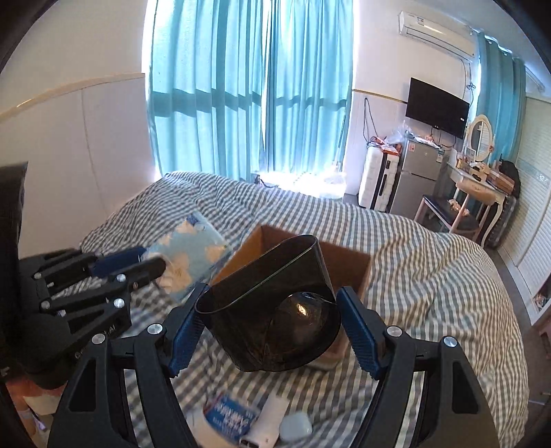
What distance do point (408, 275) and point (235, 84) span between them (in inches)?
67.48

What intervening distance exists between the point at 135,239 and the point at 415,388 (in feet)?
2.18

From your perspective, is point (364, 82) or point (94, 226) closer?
point (94, 226)

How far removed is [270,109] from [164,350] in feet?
7.93

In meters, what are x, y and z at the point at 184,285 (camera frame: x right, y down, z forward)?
(-0.077, 0.045, 0.162)

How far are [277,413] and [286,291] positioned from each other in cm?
25.4

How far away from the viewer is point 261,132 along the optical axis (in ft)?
7.09

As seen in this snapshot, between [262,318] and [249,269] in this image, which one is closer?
[262,318]

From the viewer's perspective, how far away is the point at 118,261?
140 millimetres

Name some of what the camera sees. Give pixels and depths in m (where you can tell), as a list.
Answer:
- dark translucent container (276,310): 0.090 m
- blue-and-white packet (231,419)
- white tube (267,426)

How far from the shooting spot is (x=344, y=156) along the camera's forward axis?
6.944 ft

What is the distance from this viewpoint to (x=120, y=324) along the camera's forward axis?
0.268 feet

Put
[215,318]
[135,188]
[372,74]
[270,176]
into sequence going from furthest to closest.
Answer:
[270,176], [372,74], [135,188], [215,318]

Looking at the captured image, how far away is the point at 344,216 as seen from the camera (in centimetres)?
60.7

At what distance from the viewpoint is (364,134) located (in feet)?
6.22

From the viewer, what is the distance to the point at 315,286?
9.8 centimetres

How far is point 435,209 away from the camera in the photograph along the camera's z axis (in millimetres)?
1260

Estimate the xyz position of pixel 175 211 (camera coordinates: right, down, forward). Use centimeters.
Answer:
(-28.2, -5.5, 54.9)
